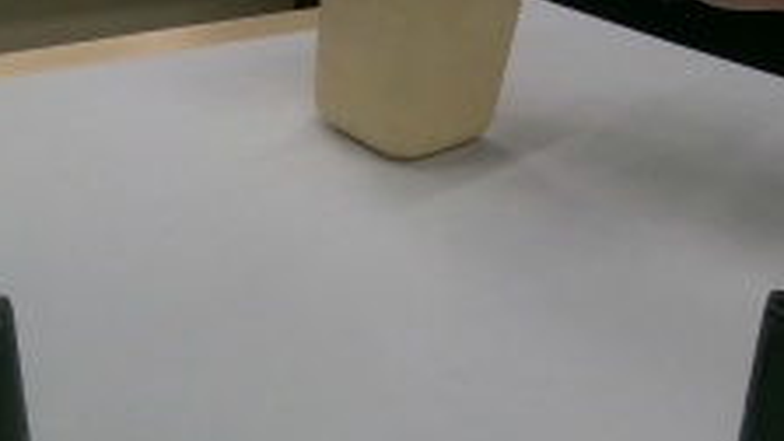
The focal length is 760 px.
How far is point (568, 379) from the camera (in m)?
0.269
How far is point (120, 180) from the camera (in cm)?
35.9
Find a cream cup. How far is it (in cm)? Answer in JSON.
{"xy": [421, 26], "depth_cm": 35.3}
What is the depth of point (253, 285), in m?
0.298
